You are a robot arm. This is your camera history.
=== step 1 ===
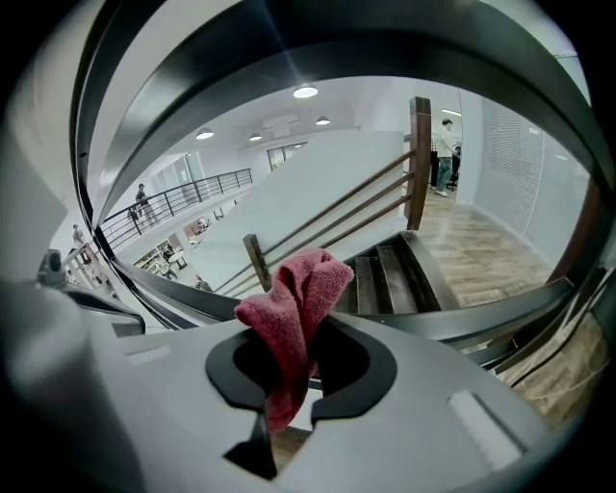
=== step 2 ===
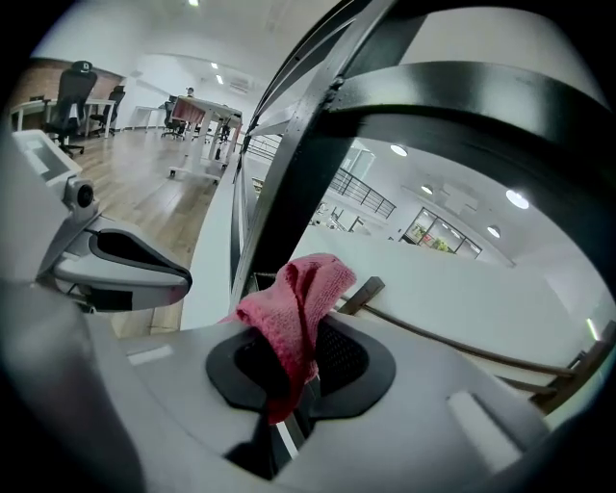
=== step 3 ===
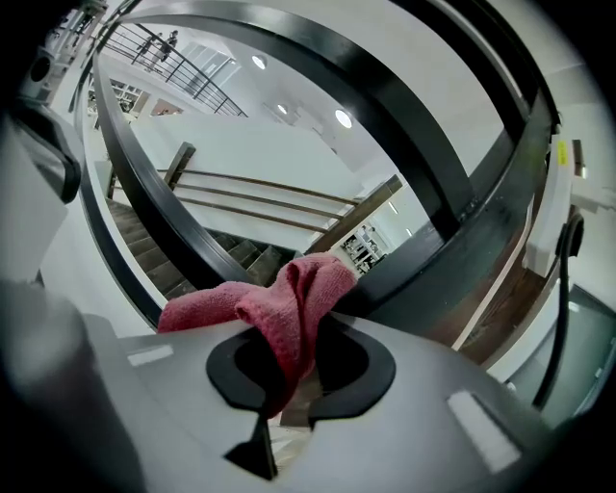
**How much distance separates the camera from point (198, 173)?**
Depth: 4.4 ft.

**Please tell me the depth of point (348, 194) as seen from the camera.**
Roughly 4.4 ft.

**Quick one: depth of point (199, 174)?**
Around 4.4 ft.

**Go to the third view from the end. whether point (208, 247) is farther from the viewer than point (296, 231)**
yes

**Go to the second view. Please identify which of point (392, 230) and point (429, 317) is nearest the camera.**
Looks like point (429, 317).

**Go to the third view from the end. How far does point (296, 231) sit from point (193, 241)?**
Roughly 15.9 ft in a straight line.

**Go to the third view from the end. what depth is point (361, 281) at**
3.9 ft from the camera.

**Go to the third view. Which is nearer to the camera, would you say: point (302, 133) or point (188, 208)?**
Point (302, 133), I think.

